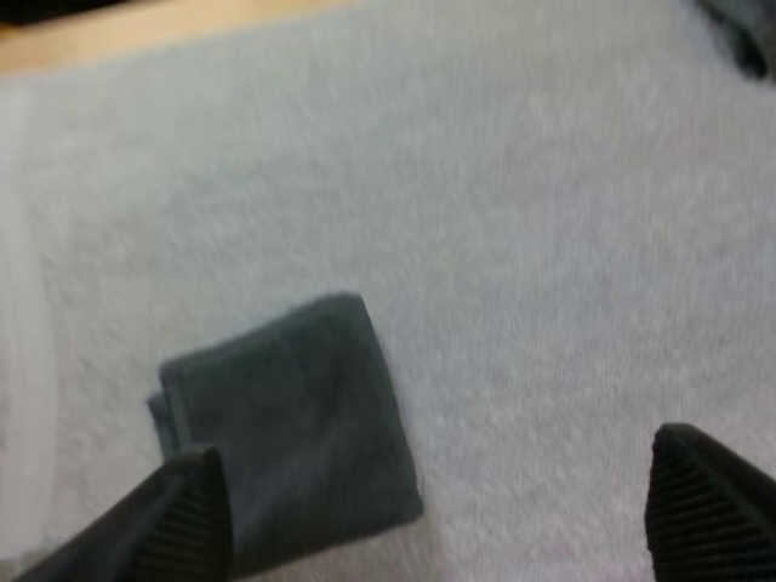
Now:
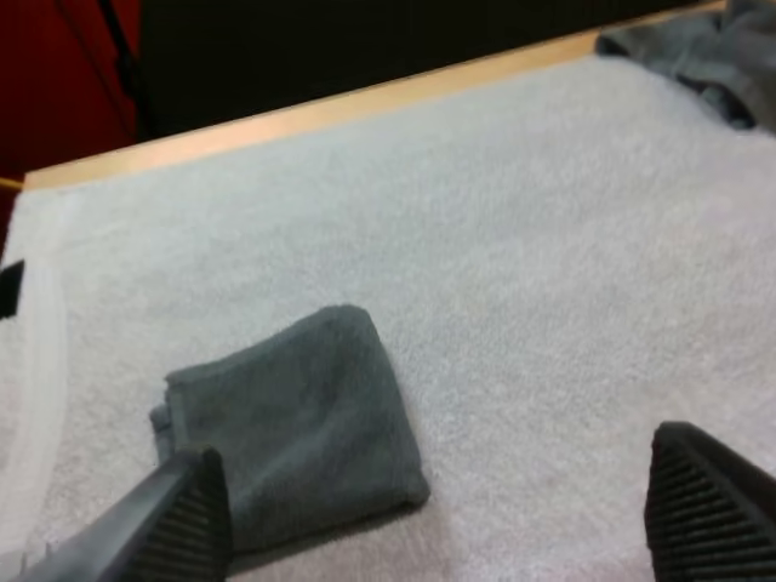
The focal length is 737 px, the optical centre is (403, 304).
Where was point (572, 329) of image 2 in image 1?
[561, 325]
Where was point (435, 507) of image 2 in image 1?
[428, 517]
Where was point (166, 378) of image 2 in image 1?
[161, 366]
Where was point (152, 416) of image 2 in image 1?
[149, 402]
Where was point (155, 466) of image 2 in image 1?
[159, 459]
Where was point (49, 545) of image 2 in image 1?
[65, 537]
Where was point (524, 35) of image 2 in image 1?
out of view
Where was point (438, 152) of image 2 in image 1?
[431, 71]
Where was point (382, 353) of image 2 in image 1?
[379, 355]
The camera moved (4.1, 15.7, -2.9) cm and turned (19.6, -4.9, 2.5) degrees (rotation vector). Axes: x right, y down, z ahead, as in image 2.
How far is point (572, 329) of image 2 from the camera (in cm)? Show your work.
Same point in image 1: (561, 325)
Lens distortion: small
Corrected for the turn = (561, 325) rotated by (-19.6, 4.9, -2.5) degrees = (650, 585)
Disparity in y = 585 - 329 = 256 px
Pixels from centre = 585 - 304 = 281 px
Depth = (focal length * move down - pixels from centre * move ahead) / disparity = (737 * 15.7 - 281 * (-2.9)) / 256 = (11570.9 - (-814.9)) / 256 = 12385.8 / 256 = 48.4 cm
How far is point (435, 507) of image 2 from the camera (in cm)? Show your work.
Same point in image 1: (428, 517)
Lens distortion: small
Corrected for the turn = (428, 517) rotated by (-19.6, 4.9, -2.5) degrees = (520, 834)
Disparity in y = 834 - 507 = 327 px
Pixels from centre = 834 - 304 = 530 px
Depth = (focal length * move down - pixels from centre * move ahead) / disparity = (737 * 15.7 - 530 * (-2.9)) / 327 = (11570.9 - (-1537)) / 327 = 13107.9 / 327 = 40.1 cm
